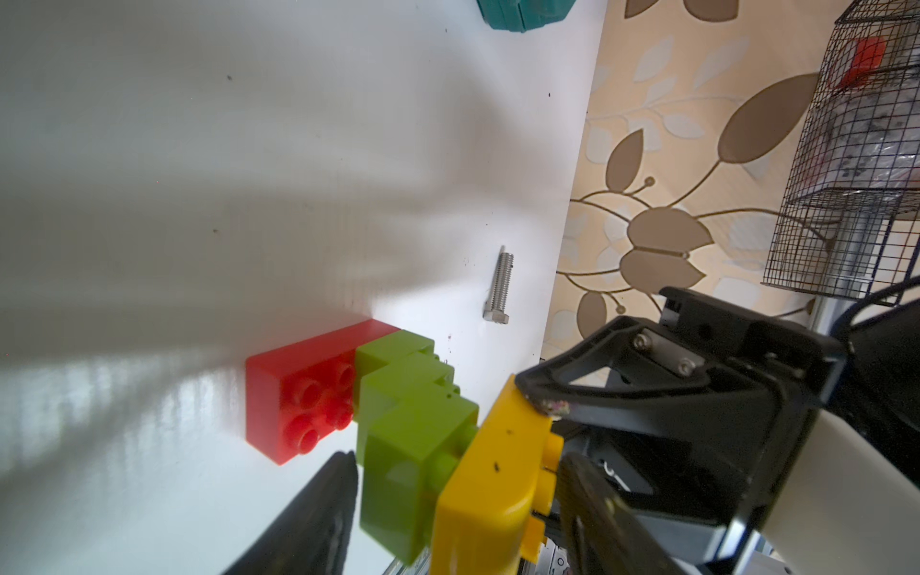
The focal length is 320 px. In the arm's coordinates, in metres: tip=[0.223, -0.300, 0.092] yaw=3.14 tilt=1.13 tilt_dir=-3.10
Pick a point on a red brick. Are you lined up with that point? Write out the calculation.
Red brick: pixel (298, 393)
Going straight down, the gripper lands at: (326, 409)
Gap right in the picture: about -0.008 m
Gap up in the picture: about 0.013 m
Picture right, in the arm's axes = (cos(yaw), sin(yaw)) = (cos(3.14), sin(3.14)) = (-1.000, 0.002)
Picture up, in the arm's axes = (-sin(yaw), cos(yaw)) = (-0.002, -1.000)
Move = gap right * picture right + gap up * picture up = -0.008 * (-1.000, 0.002) + 0.013 * (-0.002, -1.000) = (0.008, -0.013) m
Target = tip + move = (0.223, -0.300) + (0.008, -0.013) = (0.231, -0.313) m
Length of the move = sqrt(0.008^2 + (-0.013)^2) = 0.015 m
Lined up (within 0.02 m)? 0.015 < 0.02, so yes
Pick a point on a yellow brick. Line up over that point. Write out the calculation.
Yellow brick: pixel (492, 473)
Going straight down, the gripper lands at: (326, 409)
Gap right in the picture: about -0.009 m, ignoring height (the point only appears right of the landing spot because of the viewpoint)
Gap up in the picture: about 0.016 m, ignoring height (the point only appears below the landing spot because of the viewpoint)
Picture right, in the arm's axes = (cos(yaw), sin(yaw)) = (cos(3.14), sin(3.14)) = (-1.000, 0.002)
Picture up, in the arm's axes = (-sin(yaw), cos(yaw)) = (-0.002, -1.000)
Move = gap right * picture right + gap up * picture up = -0.009 * (-1.000, 0.002) + 0.016 * (-0.002, -1.000) = (0.009, -0.016) m
Target = tip + move = (0.223, -0.300) + (0.009, -0.016) = (0.232, -0.316) m
Length of the move = sqrt(0.009^2 + (-0.016)^2) = 0.018 m
Lined up to begin with (within 0.02 m)? 0.018 < 0.02, so yes
